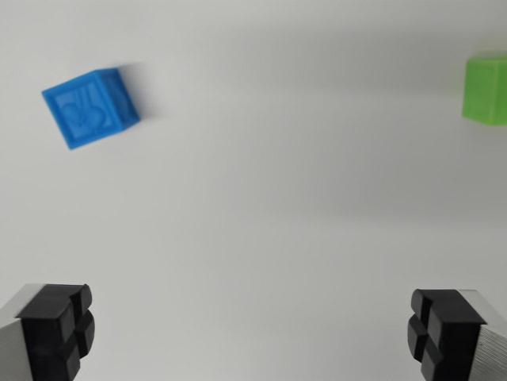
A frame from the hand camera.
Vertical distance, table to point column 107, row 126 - 5.0 centimetres
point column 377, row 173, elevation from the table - 0.0 centimetres
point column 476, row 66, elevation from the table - 2.1 centimetres
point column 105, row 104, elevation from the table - 4.9 centimetres
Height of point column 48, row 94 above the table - 5.0 centimetres
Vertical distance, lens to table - 40.3 centimetres
